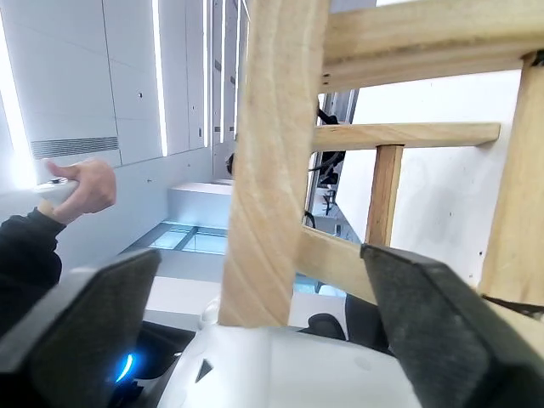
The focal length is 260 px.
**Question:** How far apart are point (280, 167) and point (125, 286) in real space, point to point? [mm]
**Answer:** Approximately 63 mm

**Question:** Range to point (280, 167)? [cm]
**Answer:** Approximately 9.4 cm

